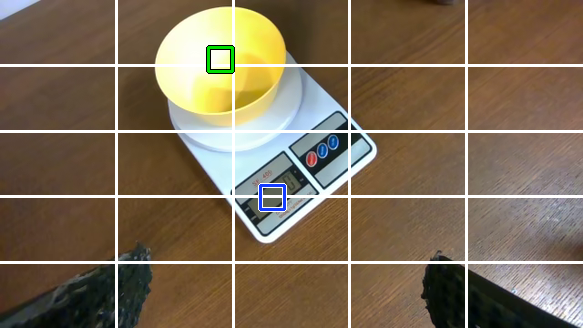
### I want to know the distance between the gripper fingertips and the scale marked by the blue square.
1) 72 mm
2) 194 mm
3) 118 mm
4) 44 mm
2) 194 mm

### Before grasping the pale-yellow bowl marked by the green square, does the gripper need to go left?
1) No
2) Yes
2) Yes

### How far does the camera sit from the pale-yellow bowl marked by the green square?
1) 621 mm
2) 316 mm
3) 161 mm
2) 316 mm

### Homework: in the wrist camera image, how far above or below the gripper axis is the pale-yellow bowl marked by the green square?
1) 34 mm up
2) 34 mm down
1) 34 mm up

